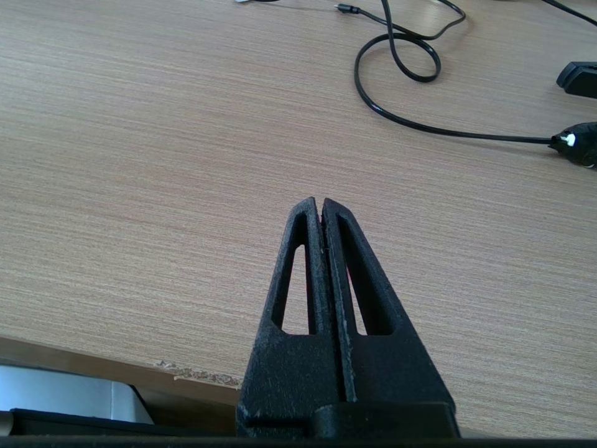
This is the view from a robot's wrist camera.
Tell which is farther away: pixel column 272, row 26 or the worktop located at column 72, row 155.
Pixel column 272, row 26.
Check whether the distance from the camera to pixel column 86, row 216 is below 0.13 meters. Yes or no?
No.
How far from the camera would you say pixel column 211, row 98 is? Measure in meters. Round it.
0.30 meters.
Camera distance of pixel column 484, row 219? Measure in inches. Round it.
10 inches.
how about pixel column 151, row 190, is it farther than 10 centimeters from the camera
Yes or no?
Yes.
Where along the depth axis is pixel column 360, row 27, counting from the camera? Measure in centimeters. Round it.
39 centimeters.
